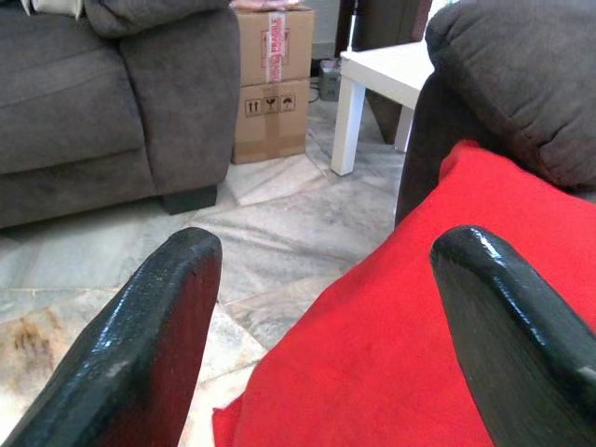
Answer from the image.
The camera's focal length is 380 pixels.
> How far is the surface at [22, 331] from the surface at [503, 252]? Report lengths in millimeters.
Close to 841 millimeters.
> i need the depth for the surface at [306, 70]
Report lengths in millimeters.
About 1043 millimeters.
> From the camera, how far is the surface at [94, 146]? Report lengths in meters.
0.723 meters or so.
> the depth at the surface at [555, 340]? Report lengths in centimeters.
5.9 centimeters, roughly.
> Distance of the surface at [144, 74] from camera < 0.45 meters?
No
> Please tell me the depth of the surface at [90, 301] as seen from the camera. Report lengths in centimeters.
Roughly 74.3 centimeters from the viewpoint.
